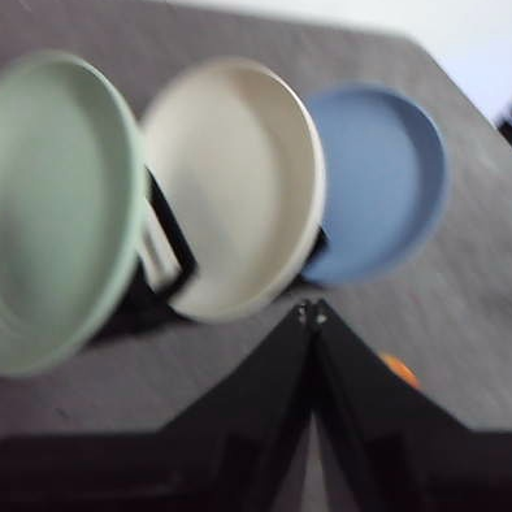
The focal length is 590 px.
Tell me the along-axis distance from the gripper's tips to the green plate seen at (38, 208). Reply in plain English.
I'd say 25.9 centimeters.
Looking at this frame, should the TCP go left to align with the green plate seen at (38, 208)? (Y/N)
Y
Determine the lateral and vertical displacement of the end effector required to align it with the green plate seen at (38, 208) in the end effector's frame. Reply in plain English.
Move the gripper 18.1 centimeters left and 7.0 centimeters down.
